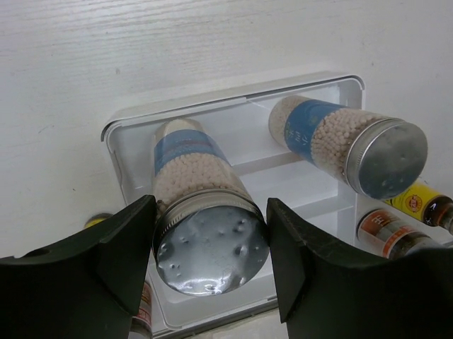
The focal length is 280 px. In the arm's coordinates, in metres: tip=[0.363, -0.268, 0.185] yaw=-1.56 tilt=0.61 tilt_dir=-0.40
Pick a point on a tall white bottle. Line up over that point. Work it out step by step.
Tall white bottle: pixel (185, 159)
Spot straight below the gripper: (211, 203)
Error right in the image ~ -0.008 m
Error up in the image ~ 0.017 m
Image right, in the arm's axes = (cos(yaw), sin(yaw)) = (cos(-1.56), sin(-1.56)) = (0.011, -1.000)
Image up, in the arm's axes = (-sin(yaw), cos(yaw)) = (1.000, 0.011)
Move = error right * image right + error up * image up = -0.008 * (0.011, -1.000) + 0.017 * (1.000, 0.011) = (0.017, 0.008) m
Goal = tip + move = (0.363, -0.268) + (0.017, 0.008) = (0.380, -0.260) m
Distance to move = sqrt(0.017**2 + 0.008**2) = 0.019 m
Lined up before moving (within 0.02 m)? 0.019 < 0.02, so yes
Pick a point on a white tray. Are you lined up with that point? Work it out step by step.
White tray: pixel (233, 93)
Spot straight below the gripper: (211, 203)
Error right in the image ~ 0.058 m
Error up in the image ~ 0.048 m
Image right, in the arm's axes = (cos(yaw), sin(yaw)) = (cos(-1.56), sin(-1.56)) = (0.011, -1.000)
Image up, in the arm's axes = (-sin(yaw), cos(yaw)) = (1.000, 0.011)
Move = error right * image right + error up * image up = 0.058 * (0.011, -1.000) + 0.048 * (1.000, 0.011) = (0.049, -0.057) m
Goal = tip + move = (0.363, -0.268) + (0.049, -0.057) = (0.412, -0.325) m
Distance to move = sqrt(0.049**2 + (-0.057)**2) = 0.075 m
Lined up (within 0.02 m)? 0.075 >= 0.02, so no
